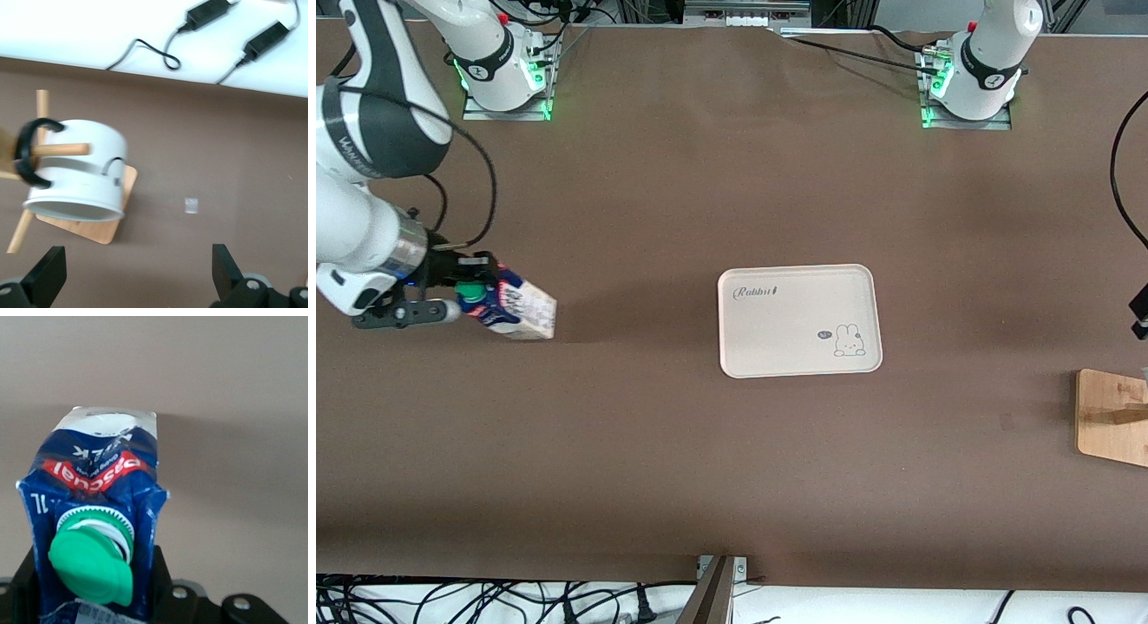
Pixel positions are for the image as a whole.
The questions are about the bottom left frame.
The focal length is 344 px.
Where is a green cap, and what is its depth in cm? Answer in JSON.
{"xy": [90, 562], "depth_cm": 11.9}
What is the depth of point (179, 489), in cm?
42.1
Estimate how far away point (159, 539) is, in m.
0.443
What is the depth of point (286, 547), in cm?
42.4
